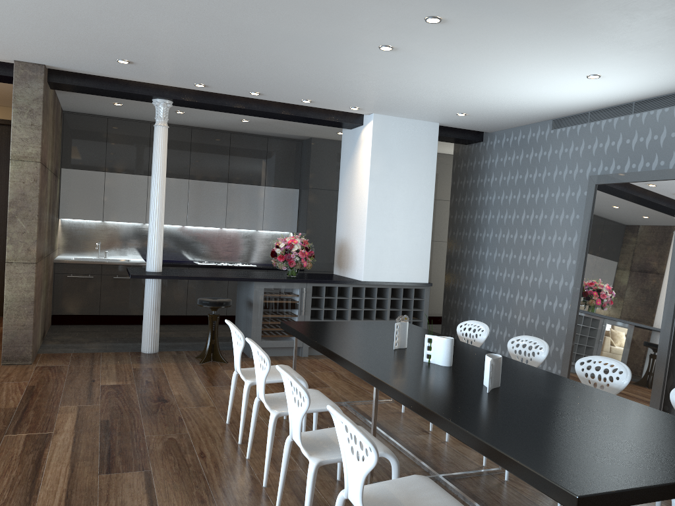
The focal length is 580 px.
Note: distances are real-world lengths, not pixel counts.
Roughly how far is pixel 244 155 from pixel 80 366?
4.45 meters

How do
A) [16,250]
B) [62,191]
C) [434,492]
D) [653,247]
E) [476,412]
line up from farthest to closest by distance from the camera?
[62,191], [16,250], [653,247], [476,412], [434,492]

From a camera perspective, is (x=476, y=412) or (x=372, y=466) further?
(x=476, y=412)

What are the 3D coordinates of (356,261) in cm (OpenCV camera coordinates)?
(24, 11, 742)

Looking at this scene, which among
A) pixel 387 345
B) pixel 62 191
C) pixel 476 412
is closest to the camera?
pixel 476 412

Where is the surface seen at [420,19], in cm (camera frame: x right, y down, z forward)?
(56, -158, 396)

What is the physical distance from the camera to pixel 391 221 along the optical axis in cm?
732

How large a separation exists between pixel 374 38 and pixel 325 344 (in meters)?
2.31

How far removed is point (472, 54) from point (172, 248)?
20.1 ft

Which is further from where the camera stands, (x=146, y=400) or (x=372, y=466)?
(x=146, y=400)

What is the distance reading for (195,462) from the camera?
3.74 m

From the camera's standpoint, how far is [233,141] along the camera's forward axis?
9.19 meters

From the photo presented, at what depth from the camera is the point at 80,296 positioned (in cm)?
812

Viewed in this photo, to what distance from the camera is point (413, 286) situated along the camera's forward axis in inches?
297

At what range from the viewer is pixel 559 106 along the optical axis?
6183 millimetres

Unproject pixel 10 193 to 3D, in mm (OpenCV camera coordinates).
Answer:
(-3206, -585, 5737)

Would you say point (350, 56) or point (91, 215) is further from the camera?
point (91, 215)

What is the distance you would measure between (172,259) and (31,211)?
355cm

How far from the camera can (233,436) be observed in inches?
167

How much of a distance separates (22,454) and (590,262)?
5336 mm

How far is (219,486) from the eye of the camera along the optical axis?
341 centimetres

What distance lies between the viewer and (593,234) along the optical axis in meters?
6.10

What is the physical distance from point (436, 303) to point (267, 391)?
5.36 meters
